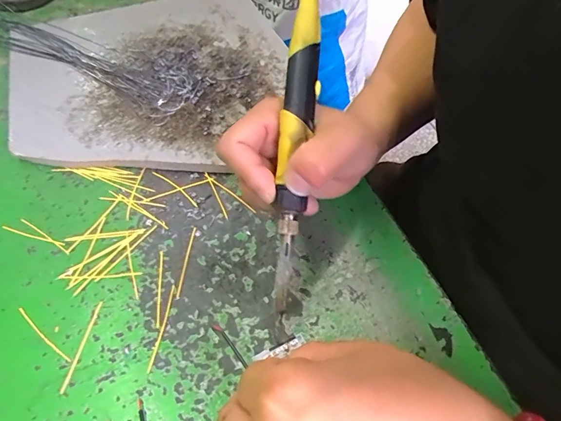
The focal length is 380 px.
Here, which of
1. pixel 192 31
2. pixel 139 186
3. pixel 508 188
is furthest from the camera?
pixel 192 31

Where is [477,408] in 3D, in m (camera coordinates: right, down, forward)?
(0.068, 0.068, 0.132)

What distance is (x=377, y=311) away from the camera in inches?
9.16

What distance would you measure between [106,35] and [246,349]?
0.356 m

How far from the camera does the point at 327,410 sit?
0.439ft

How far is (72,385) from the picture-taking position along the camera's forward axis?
212mm

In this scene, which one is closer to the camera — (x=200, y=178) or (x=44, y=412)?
(x=44, y=412)

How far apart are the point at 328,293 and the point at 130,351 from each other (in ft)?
0.402

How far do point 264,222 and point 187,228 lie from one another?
0.179 feet

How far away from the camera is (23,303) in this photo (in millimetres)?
242

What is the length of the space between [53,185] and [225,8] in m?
0.261

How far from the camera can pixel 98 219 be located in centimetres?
27.6

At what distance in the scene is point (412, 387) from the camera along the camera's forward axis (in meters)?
0.138

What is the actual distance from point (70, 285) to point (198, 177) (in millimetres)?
116

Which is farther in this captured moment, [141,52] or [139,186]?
[141,52]

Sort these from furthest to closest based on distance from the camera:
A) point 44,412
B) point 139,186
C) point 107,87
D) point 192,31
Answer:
point 192,31 → point 107,87 → point 139,186 → point 44,412

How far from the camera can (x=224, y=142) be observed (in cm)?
21.2

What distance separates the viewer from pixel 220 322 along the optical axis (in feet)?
0.761

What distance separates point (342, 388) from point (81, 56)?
385 millimetres

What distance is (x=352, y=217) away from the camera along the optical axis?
0.274 m

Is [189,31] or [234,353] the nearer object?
[234,353]

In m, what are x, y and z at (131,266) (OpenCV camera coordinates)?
(-0.100, 0.037, 0.256)

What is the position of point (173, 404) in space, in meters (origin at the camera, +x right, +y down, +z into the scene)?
(-0.058, 0.104, 0.205)
